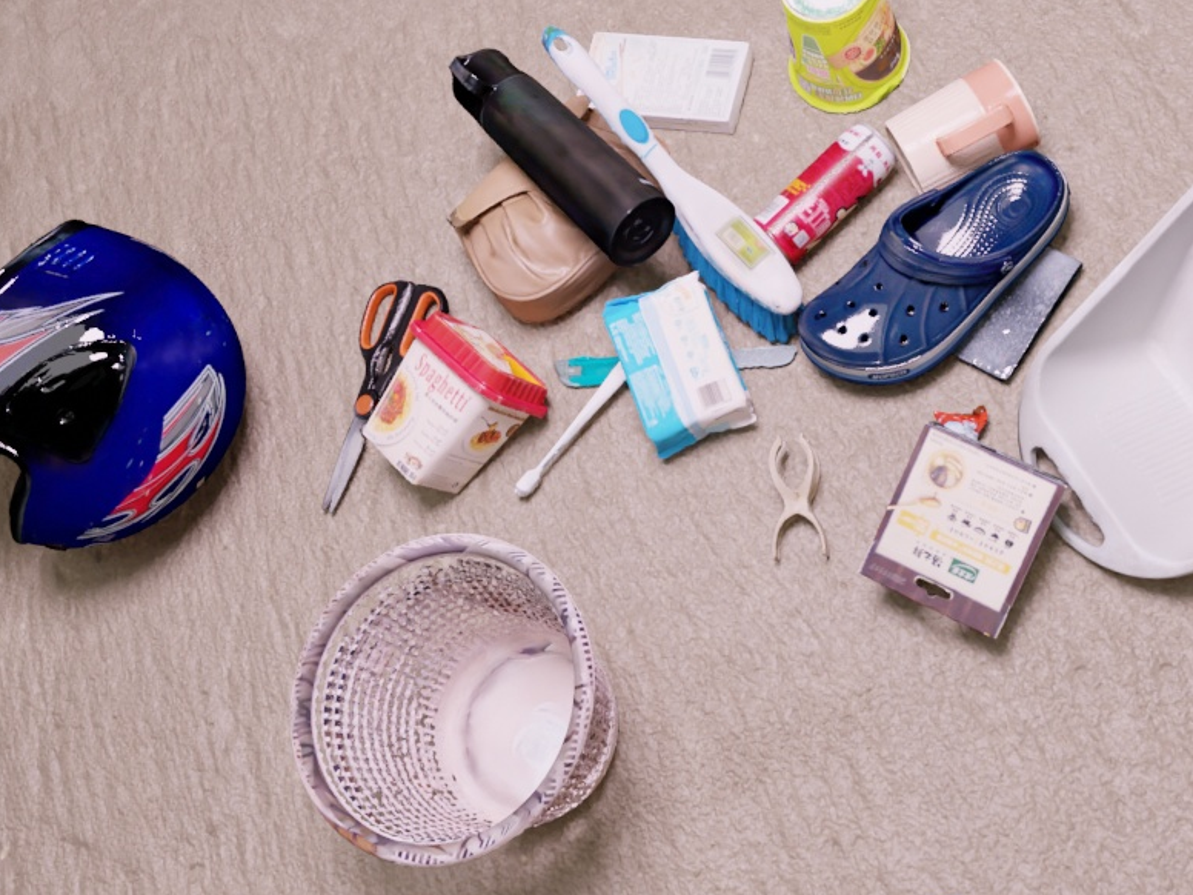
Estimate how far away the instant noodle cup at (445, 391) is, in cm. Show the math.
Edge pixels: (506, 346), (389, 463)
Physical size parallel to the image plane ≈ 14.3 cm
Size in the image = √((506 - 389)² + (463 - 346)²) = 165 px
Focal length ≈ 1410 px
Distance = focal length · physical size / size in the image = 1410 · 14.3 / 165 = 122.2 cm
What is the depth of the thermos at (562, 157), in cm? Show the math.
Edge pixels: (462, 54), (658, 250)
Physical size parallel to the image plane ≈ 23.0 cm
Size in the image = √((658 - 462)² + (250 - 54)²) = 277 px
Distance = focal length · physical size / size in the image = 1410 · 23.0 / 277 = 117.1 cm
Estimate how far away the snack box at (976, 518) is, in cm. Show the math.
Edge pixels: (999, 452), (926, 606)
Physical size parallel to the image plane ≈ 12.8 cm
Size in the image = √((999 - 926)² + (606 - 452)²) = 170 px
Distance = focal length · physical size / size in the image = 1410 · 12.8 / 170 = 106.2 cm
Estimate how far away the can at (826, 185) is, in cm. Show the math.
Edge pixels: (775, 243), (885, 138)
Physical size parallel to the image plane ≈ 13.0 cm
Size in the image = √((885 - 775)² + (243 - 138)²) = 152 px
Distance = focal length · physical size / size in the image = 1410 · 13.0 / 152 = 120.6 cm
